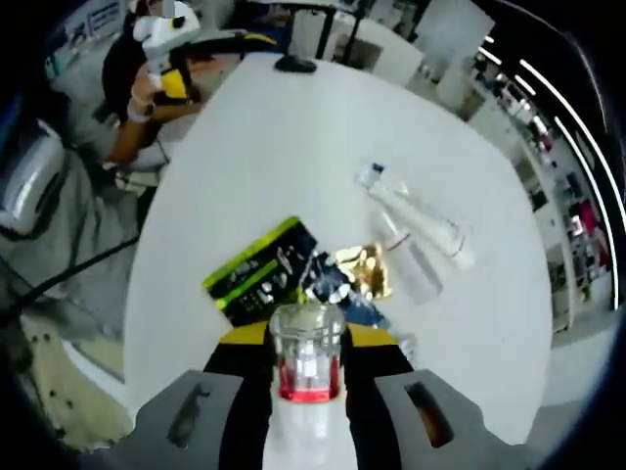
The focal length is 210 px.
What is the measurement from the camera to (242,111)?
0.28m

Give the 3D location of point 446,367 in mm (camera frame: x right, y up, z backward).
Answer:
(189, -184, -197)

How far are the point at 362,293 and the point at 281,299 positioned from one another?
8.6 cm

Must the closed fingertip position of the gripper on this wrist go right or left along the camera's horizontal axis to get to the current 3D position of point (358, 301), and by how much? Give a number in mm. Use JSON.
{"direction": "right", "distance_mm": 39}

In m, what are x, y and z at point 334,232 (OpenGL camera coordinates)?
(0.027, 0.003, -0.234)

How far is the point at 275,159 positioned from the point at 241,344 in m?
0.23

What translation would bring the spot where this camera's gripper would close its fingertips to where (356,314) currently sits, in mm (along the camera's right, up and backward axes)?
(36, -25, -69)

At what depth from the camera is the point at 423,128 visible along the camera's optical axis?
1.302 feet

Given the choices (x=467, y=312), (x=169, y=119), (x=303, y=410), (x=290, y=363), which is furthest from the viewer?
(x=169, y=119)

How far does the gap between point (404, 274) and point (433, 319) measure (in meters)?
0.08

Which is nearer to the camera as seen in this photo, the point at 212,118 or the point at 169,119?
the point at 212,118

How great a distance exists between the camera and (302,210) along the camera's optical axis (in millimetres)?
235

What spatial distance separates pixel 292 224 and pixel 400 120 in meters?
0.36

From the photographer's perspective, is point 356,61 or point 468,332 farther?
point 356,61

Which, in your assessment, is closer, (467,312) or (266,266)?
(266,266)

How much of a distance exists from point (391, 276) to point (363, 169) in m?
0.15

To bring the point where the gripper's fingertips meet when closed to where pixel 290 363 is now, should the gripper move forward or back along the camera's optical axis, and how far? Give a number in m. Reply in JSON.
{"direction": "back", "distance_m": 0.042}

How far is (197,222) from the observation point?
200mm

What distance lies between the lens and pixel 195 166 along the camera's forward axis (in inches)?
8.84

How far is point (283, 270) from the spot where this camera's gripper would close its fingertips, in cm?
8.2

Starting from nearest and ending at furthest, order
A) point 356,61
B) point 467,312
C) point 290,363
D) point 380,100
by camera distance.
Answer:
point 290,363 < point 467,312 < point 380,100 < point 356,61

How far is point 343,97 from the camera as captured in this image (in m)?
0.36

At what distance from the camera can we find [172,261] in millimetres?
179

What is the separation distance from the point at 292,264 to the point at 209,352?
0.396ft

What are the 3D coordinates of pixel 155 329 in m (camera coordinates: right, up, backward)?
(-0.154, -0.094, -0.148)

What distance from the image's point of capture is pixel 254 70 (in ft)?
1.13

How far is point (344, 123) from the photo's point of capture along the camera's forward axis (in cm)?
31.8
